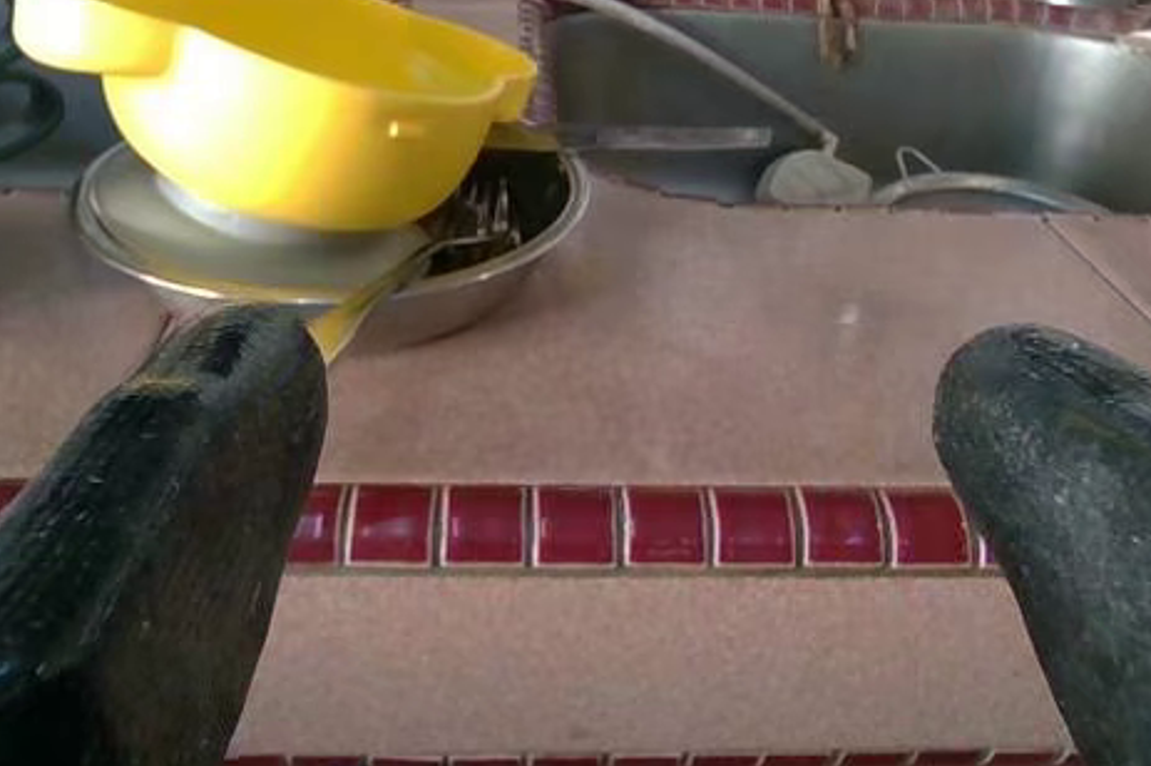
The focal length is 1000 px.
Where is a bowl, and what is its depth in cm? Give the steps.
Pixel: (294, 98)
Edge pixels: (15, 8), (472, 160)
Apparent size = √((472 − 15)² + (160 − 8)²) = 482 px
Real size ≈ 11.2 cm
Depth = focal length × real size ÷ apparent size = 1000 × 11.2 ÷ 482 = 23.2 cm
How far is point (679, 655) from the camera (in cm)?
22.2
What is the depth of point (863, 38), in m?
0.650
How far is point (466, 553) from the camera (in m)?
0.208
